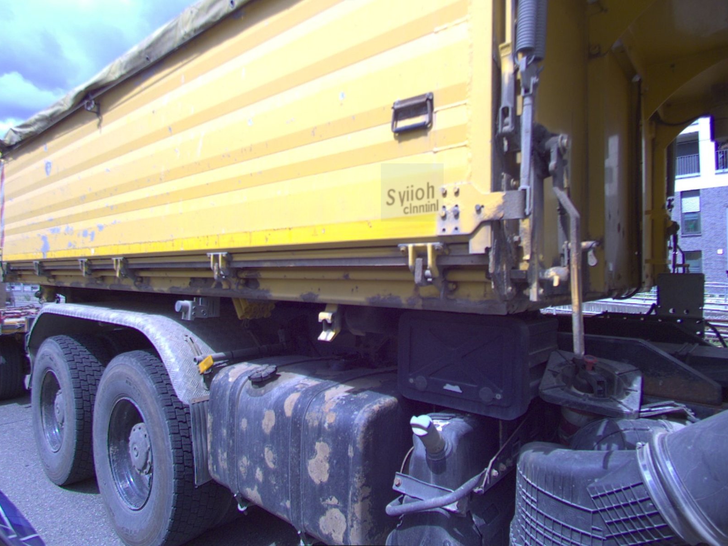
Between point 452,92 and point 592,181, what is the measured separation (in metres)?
0.45

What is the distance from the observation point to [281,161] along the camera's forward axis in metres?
1.90

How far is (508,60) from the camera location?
105cm

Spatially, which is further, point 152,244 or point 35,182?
point 35,182

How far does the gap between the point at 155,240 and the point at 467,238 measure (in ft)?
5.15

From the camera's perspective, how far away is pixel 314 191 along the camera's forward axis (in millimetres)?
1860

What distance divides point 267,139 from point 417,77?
952mm

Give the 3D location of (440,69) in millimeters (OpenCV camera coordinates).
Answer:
(194, -509, 1170)

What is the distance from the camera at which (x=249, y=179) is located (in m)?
1.92

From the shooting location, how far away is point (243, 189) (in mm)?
1922

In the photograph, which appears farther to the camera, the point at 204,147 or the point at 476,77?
the point at 204,147

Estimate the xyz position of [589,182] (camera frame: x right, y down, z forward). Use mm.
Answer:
(585, -228, 1195)

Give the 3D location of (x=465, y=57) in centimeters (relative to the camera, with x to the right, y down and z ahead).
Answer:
(24, -51, 110)

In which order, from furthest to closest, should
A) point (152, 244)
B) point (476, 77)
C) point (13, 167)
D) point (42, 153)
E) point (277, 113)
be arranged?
point (13, 167)
point (42, 153)
point (152, 244)
point (277, 113)
point (476, 77)

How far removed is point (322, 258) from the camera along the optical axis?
1.45 metres

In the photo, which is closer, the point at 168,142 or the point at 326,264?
the point at 326,264

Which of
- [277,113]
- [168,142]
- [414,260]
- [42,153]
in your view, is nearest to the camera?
[414,260]

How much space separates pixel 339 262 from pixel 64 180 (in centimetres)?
241

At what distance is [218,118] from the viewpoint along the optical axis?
1528 mm

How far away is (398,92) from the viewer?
4.36ft

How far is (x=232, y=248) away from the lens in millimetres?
1958

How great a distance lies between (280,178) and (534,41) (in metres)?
1.14

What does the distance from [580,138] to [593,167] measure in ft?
0.35
